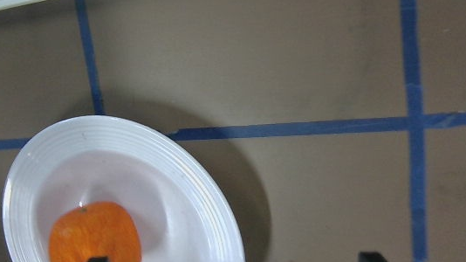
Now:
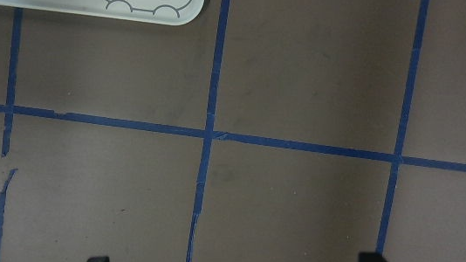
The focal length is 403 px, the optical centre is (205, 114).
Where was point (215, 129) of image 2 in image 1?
[427, 111]
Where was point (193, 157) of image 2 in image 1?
[394, 167]
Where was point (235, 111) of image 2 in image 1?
[462, 70]
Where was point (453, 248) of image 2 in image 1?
out of view
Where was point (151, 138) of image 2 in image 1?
[312, 147]
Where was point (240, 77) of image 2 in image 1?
[461, 3]
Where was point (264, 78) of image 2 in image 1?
out of view
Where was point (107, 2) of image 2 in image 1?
out of view
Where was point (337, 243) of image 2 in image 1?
out of view
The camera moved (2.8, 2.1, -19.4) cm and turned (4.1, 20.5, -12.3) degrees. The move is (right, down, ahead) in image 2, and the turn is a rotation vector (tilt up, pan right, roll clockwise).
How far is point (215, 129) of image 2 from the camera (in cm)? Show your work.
Same point in image 1: (427, 111)
Lens distortion: small
With the camera's turn undone = (427, 111) rotated by (-4.1, -20.5, 12.3) degrees = (259, 166)
Disparity in x = 259 - 215 = 44 px
Pixels from centre = 259 - 205 = 54 px
Depth = (focal length × move right - pixels from centre × move ahead) / disparity = (403 × 2.8 - 54 × (-19.4)) / 44 = (1128.4 - (-1047.6)) / 44 = 2176 / 44 = 49.5 cm
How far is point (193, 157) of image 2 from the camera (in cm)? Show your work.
Same point in image 1: (394, 167)
Lens distortion: small
With the camera's turn undone = (394, 167) rotated by (-4.1, -20.5, 12.3) degrees = (223, 212)
Disparity in y = 212 - 157 = 55 px
Pixels from centre = 212 - 114 = 98 px
Depth = (focal length × move down - pixels from centre × move ahead) / disparity = (403 × 2.1 - 98 × (-19.4)) / 55 = (846.3 - (-1901.2)) / 55 = 2747.5 / 55 = 50.0 cm
